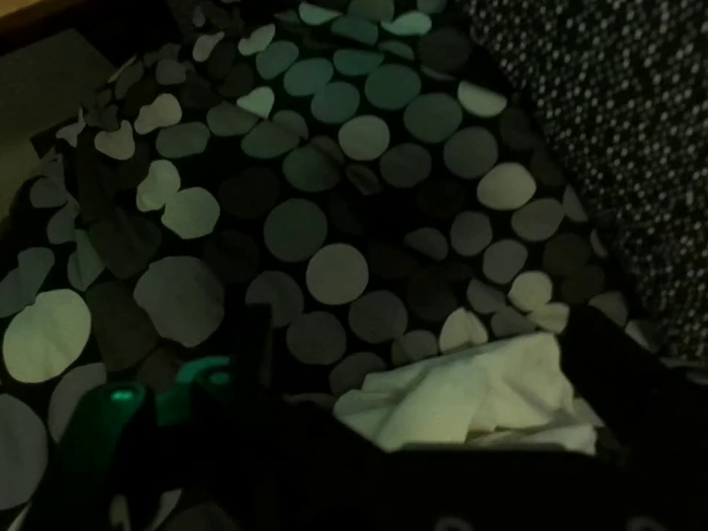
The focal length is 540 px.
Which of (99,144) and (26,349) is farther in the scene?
(99,144)

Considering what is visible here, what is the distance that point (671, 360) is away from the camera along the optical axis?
19.17 inches

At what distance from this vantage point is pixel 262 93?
1.631 feet

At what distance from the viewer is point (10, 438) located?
466 millimetres

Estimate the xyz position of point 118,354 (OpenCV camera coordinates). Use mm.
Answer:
(-209, 79, 466)

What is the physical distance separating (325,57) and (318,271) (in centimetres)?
19.4

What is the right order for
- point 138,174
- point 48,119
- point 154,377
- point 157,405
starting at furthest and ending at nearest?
point 48,119 → point 138,174 → point 154,377 → point 157,405

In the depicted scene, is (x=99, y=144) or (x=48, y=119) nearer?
(x=99, y=144)

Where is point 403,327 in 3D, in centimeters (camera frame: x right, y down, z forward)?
(4.4, 5.7, 49.6)

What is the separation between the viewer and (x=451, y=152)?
47.0 centimetres

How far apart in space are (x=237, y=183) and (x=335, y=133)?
9.9 centimetres

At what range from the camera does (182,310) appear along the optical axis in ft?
1.54

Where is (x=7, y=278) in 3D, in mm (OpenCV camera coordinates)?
(-360, 13, 536)

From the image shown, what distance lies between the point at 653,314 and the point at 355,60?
13.22 inches

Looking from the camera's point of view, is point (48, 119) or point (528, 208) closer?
point (528, 208)

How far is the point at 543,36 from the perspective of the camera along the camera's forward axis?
17.03 inches

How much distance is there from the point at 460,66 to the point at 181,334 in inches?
13.25

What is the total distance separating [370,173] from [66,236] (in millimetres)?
318

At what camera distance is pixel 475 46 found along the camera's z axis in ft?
1.56

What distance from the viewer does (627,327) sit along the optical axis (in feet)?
1.69

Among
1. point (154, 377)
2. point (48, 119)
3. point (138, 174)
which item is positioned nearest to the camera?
point (154, 377)

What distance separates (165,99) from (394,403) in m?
0.38

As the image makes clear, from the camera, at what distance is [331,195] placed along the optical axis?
0.48 m
